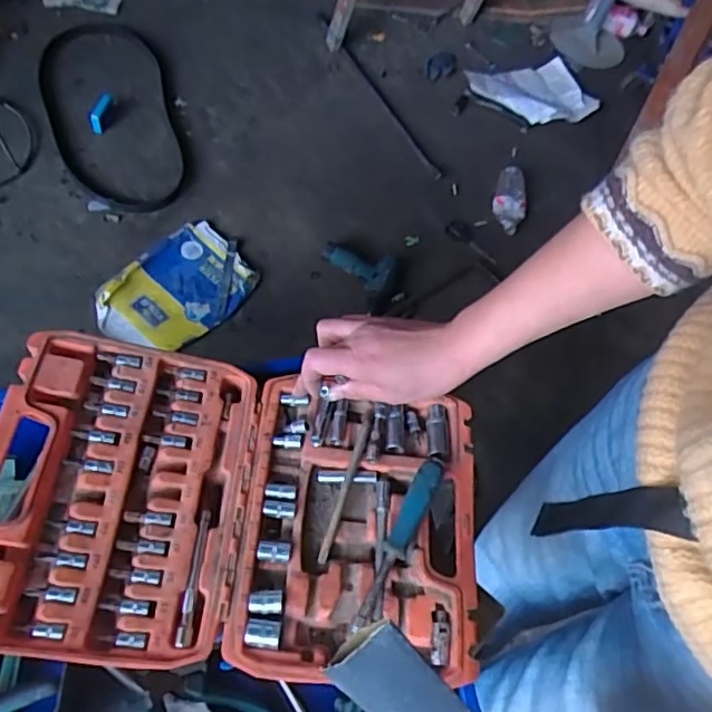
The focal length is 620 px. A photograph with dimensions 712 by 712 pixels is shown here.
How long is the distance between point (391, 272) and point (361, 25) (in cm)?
77.1

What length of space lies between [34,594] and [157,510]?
0.10m

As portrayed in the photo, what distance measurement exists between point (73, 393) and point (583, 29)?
2.14 metres

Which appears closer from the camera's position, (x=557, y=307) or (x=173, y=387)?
(x=557, y=307)

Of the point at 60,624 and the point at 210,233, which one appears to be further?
the point at 210,233

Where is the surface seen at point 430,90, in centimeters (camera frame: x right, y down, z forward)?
(20.9, -74.6, 175.8)

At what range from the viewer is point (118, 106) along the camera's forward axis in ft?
4.73

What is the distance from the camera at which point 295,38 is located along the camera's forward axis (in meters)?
1.67

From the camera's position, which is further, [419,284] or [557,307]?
[419,284]

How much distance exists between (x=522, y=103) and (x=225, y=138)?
0.89 m

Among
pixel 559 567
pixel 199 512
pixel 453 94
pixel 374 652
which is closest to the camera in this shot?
pixel 374 652

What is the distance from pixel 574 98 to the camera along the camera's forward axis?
1.87 m

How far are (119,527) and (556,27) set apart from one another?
2.14 m

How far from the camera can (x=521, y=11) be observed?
2.01 metres

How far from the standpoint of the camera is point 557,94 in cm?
186.6

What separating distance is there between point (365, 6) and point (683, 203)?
1641mm

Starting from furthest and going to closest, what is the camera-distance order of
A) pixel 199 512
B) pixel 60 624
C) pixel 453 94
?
1. pixel 453 94
2. pixel 199 512
3. pixel 60 624

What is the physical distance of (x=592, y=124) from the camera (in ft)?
6.12

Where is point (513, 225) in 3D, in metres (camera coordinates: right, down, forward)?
(0.409, -0.336, 1.615)

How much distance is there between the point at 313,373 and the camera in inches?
19.63

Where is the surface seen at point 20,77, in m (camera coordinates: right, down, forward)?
(-0.743, -0.617, 1.383)

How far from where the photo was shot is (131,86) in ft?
4.80

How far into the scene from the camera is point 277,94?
1.58 m
